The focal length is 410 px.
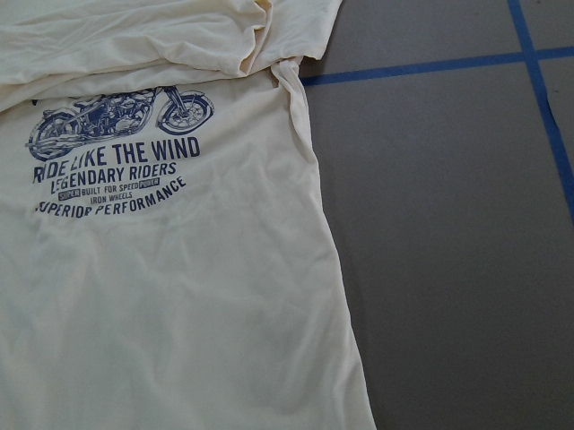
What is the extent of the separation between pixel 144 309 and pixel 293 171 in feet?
0.509

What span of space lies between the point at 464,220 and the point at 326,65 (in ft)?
0.590

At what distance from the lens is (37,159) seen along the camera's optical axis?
371 millimetres

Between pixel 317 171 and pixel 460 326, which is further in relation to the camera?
pixel 317 171

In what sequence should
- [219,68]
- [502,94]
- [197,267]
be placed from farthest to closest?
[219,68], [502,94], [197,267]

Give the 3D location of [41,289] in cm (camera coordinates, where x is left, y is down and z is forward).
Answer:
(19.2, 6.0, 32.3)

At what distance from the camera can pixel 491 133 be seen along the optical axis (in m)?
0.327

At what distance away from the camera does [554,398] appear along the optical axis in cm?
25.9

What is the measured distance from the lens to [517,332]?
275mm

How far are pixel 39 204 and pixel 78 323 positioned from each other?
0.371 feet

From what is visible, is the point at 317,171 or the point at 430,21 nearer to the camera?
the point at 317,171

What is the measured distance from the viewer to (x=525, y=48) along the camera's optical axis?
35.0cm

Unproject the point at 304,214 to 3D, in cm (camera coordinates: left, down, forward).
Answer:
(-1.3, 0.1, 31.9)

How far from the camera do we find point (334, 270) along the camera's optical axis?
299mm

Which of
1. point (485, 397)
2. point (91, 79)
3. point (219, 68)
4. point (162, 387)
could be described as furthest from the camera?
point (91, 79)

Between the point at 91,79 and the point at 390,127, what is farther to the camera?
the point at 91,79

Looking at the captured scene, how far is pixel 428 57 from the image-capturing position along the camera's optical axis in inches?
14.15

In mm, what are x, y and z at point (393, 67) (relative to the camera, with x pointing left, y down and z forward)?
(-91, -127, 360)

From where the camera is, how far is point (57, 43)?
42.3cm

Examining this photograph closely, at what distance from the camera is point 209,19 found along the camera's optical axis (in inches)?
16.07

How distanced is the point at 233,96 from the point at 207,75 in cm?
3.5

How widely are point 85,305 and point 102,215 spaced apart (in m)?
0.073

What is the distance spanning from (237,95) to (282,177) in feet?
0.309
